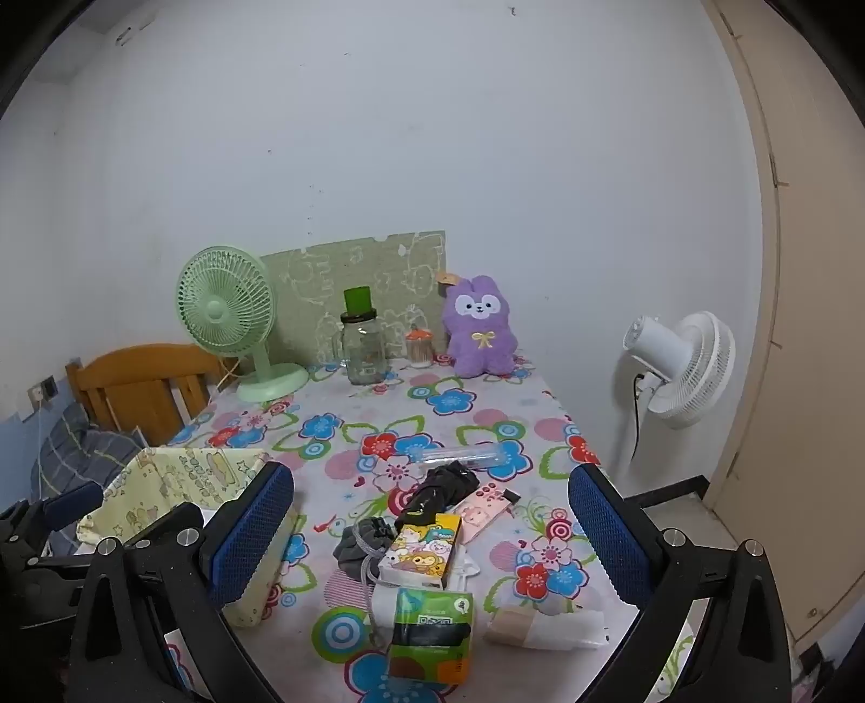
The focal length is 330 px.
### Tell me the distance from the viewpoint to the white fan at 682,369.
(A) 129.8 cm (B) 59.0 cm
B

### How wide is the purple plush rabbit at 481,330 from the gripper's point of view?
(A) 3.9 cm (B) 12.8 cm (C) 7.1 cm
B

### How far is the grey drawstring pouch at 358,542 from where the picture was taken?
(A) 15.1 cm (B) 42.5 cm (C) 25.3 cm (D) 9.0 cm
C

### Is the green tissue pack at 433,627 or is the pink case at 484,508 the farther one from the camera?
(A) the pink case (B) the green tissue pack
A

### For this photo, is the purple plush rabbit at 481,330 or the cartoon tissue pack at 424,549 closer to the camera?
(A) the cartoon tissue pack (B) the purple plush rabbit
A

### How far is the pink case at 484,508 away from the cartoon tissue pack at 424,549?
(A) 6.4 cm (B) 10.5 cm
B

